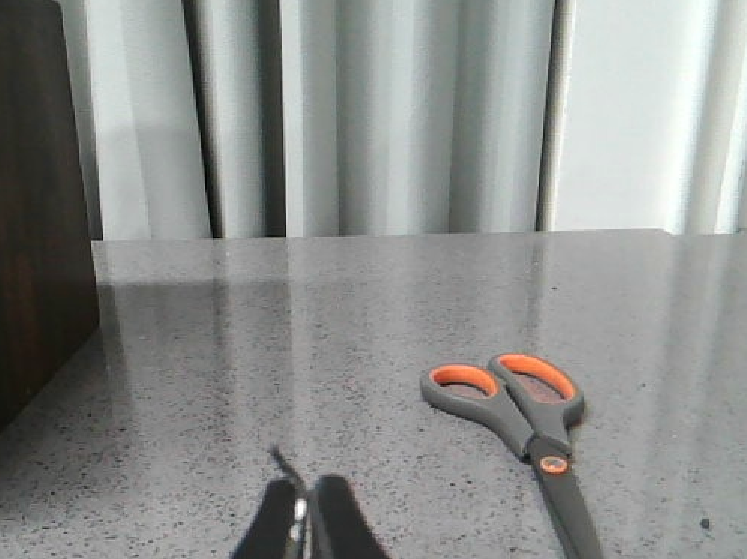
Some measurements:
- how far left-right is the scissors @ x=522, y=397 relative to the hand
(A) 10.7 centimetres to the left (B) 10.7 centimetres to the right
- (B) 10.7 centimetres to the right
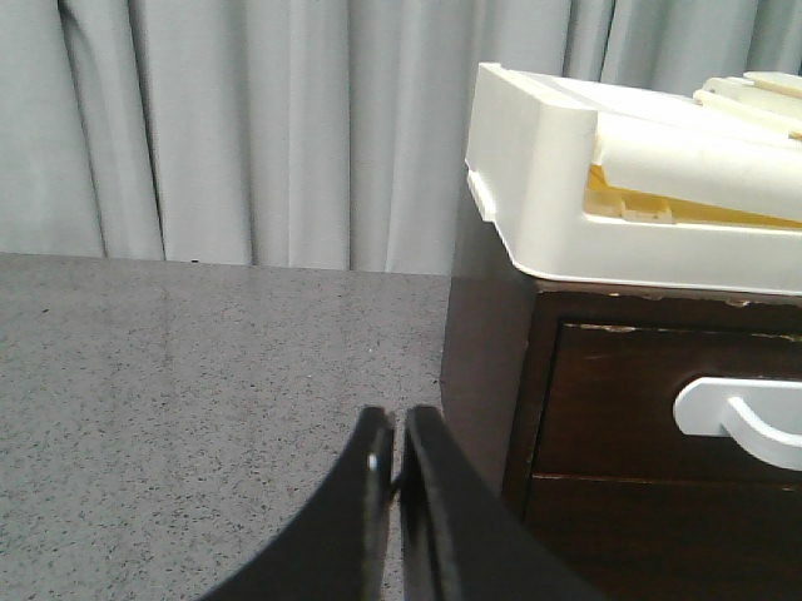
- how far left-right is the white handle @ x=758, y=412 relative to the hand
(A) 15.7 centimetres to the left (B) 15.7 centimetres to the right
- (B) 15.7 centimetres to the right
